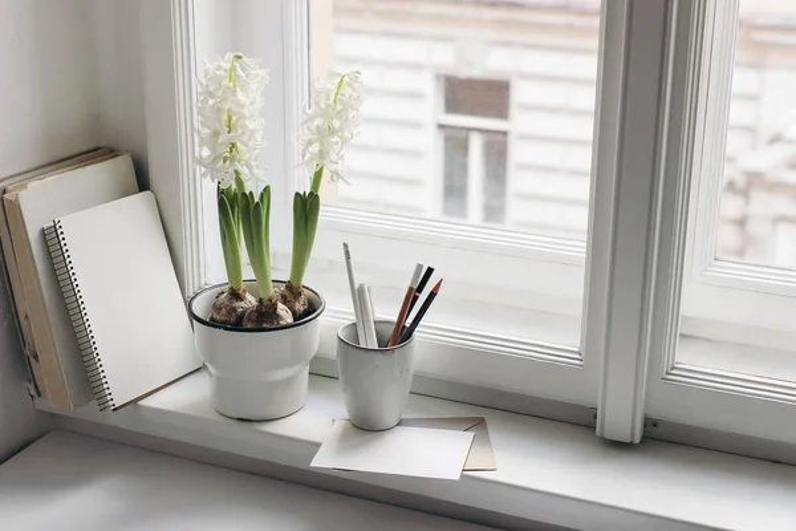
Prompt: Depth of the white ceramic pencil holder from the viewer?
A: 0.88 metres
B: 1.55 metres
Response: B

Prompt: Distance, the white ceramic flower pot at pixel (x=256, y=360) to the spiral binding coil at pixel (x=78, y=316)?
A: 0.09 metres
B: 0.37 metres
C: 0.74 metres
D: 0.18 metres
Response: D

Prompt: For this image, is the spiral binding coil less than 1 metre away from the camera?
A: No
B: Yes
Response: A

